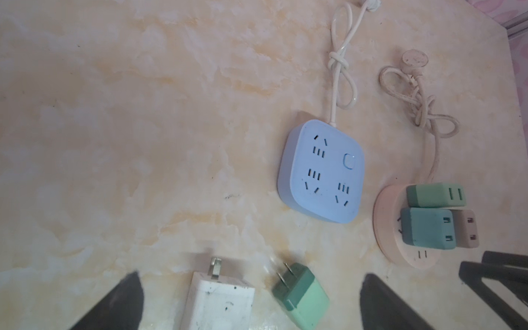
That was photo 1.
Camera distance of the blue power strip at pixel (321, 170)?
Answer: ~28.1 cm
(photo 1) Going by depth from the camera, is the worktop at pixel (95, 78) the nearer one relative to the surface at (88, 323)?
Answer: Nope
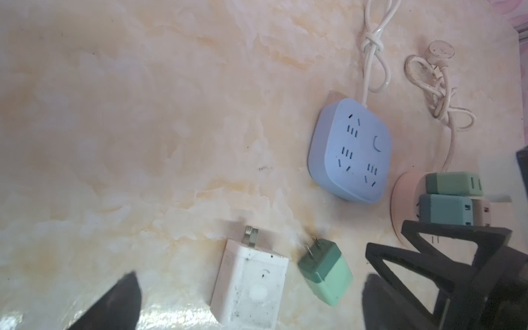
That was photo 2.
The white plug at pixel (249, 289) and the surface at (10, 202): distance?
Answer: ~17.9 cm
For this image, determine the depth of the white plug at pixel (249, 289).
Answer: ~20.9 cm
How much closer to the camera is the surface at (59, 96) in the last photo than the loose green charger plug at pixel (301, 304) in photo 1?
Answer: 8.2 cm
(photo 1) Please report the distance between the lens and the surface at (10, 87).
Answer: ~18.7 cm
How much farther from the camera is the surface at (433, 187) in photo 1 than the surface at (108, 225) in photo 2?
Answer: 12.5 cm
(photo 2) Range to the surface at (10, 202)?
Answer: ~15.8 cm
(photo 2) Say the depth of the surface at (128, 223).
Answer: ~19.3 cm
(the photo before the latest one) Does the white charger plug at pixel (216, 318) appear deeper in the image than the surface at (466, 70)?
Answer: Nope
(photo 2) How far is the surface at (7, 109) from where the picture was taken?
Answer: ~15.8 cm
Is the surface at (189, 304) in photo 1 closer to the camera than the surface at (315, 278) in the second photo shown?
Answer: Yep
